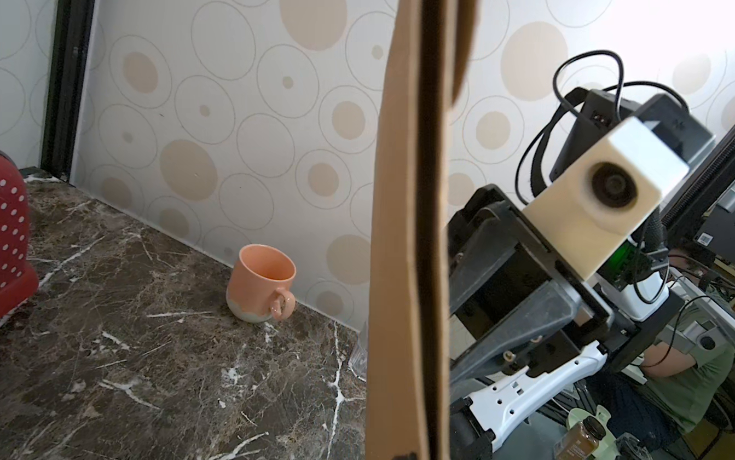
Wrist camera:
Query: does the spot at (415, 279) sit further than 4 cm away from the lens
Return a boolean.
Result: True
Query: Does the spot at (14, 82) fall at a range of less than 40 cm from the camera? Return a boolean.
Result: False
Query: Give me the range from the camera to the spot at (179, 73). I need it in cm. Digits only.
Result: 69.3
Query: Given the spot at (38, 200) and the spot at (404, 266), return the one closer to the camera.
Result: spot at (404, 266)
